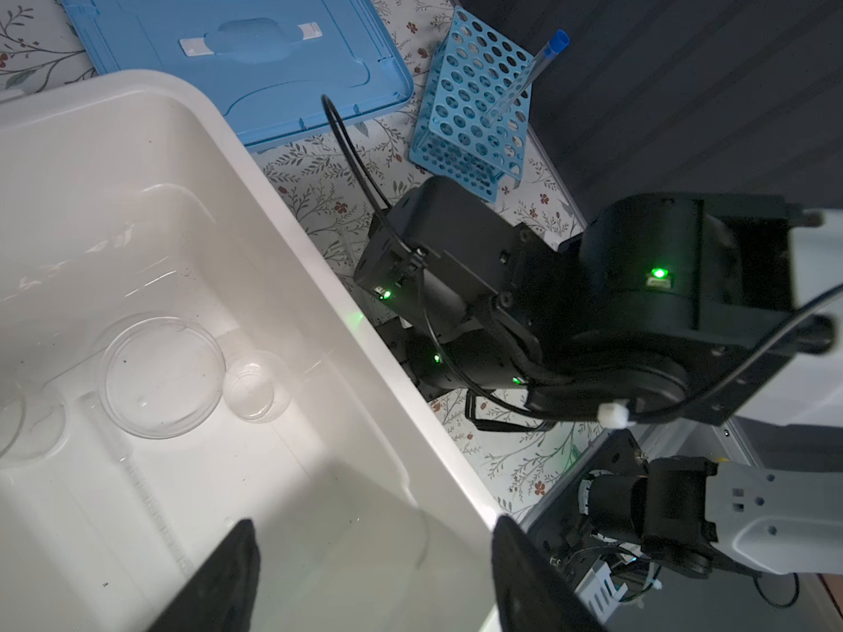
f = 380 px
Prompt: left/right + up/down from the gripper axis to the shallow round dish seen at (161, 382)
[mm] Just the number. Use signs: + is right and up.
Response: (-172, -94)

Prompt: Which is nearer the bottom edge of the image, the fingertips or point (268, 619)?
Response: point (268, 619)

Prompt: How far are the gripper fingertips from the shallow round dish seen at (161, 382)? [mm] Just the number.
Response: 280

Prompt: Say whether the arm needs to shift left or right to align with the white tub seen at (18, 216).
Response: left

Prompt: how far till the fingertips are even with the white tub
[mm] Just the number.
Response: 145

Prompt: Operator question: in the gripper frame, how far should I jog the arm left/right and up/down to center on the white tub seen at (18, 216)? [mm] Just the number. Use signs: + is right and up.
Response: (-187, 45)

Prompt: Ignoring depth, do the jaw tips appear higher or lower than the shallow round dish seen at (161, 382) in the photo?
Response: lower

